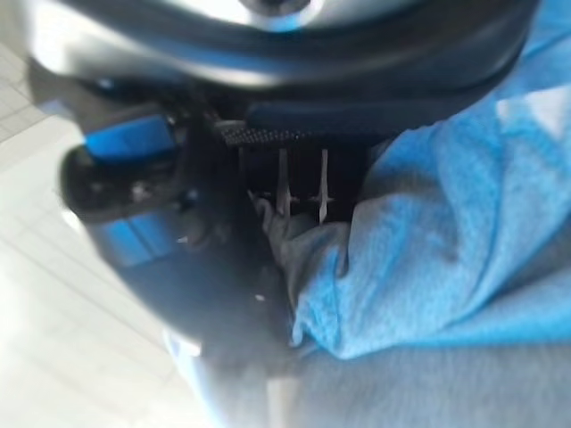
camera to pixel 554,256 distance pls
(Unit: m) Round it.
Approx. 0.07 metres
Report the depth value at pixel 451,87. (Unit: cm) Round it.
Approx. 6 centimetres
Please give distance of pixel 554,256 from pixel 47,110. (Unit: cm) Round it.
Approx. 12 centimetres
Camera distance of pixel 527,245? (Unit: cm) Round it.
Approx. 7 centimetres
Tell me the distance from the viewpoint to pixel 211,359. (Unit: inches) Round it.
Approx. 3 inches
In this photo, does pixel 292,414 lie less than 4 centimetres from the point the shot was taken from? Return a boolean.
False
